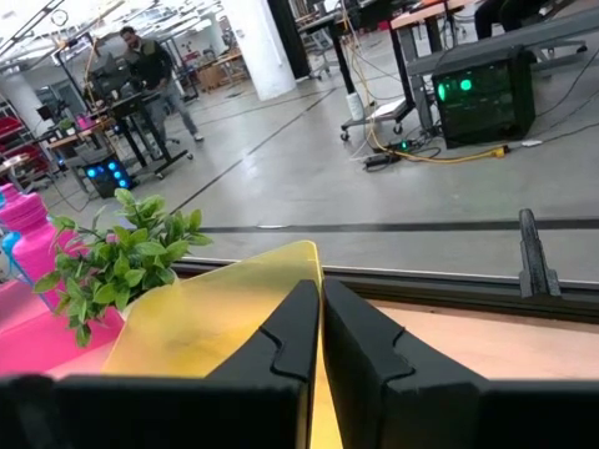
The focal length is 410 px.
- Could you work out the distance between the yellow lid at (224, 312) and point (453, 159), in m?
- 2.61 m.
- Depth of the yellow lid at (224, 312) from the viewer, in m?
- 0.38 m.
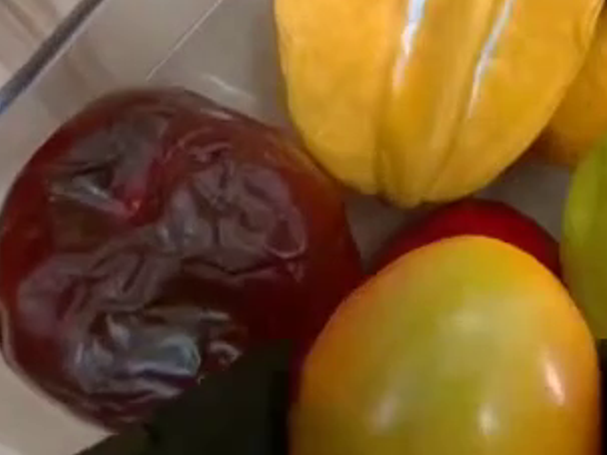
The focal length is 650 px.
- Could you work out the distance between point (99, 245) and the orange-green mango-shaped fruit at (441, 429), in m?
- 0.08 m.
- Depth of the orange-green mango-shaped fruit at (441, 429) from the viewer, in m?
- 0.08 m.
